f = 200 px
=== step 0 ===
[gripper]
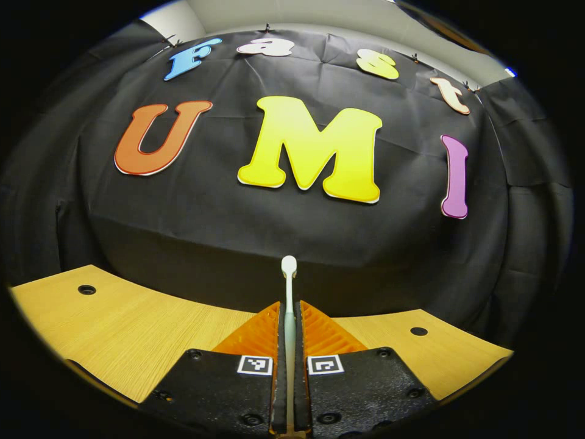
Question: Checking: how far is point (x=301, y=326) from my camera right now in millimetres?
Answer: Roughly 101 mm from the viewpoint.

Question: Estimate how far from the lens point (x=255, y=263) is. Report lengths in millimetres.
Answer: Estimated at 358 mm.

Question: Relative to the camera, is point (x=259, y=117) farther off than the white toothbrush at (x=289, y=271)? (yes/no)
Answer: yes

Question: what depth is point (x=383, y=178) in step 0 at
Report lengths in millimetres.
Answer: It's roughly 410 mm from the lens.

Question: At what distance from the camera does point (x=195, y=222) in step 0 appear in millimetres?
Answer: I'd say 352 mm.

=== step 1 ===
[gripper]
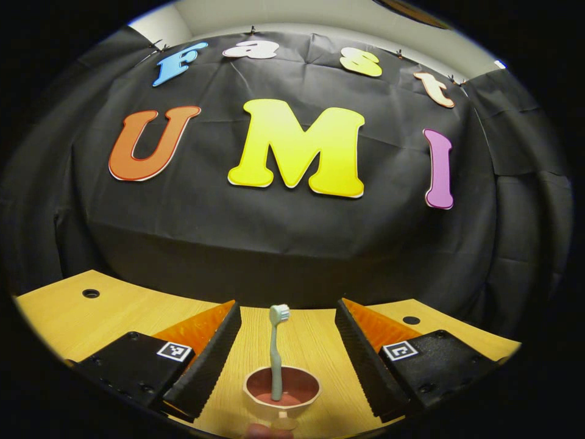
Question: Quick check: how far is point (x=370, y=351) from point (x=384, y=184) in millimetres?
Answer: It comes to 461 mm.

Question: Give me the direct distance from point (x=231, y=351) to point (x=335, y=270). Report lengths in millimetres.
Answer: Just about 287 mm.

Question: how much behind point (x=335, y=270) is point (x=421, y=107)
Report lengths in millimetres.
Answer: Roughly 100 mm.

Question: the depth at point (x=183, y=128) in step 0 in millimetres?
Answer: About 381 mm.

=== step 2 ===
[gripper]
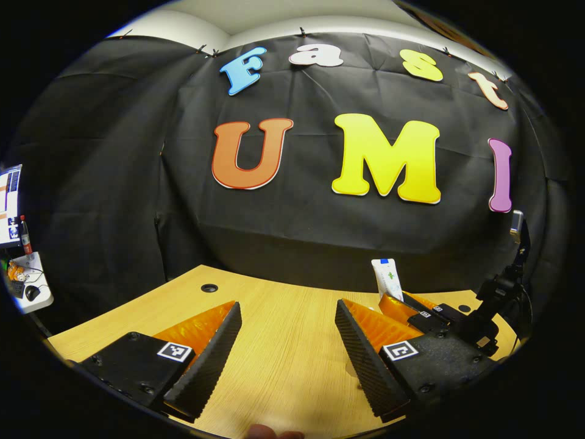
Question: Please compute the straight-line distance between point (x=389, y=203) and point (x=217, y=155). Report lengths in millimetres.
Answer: Approximately 552 mm.

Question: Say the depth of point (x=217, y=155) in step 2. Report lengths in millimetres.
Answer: 583 mm.

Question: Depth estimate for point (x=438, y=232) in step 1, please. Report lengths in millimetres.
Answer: About 462 mm.

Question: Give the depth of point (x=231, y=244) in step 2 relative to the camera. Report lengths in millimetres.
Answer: Somewhere near 575 mm.

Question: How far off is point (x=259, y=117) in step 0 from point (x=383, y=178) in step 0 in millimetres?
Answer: That's roughly 336 mm.

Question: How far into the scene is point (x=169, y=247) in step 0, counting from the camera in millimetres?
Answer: About 338 mm.

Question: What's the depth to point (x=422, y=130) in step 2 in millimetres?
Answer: 429 mm, roughly.

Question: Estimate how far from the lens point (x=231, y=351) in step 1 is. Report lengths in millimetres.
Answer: Approximately 231 mm.

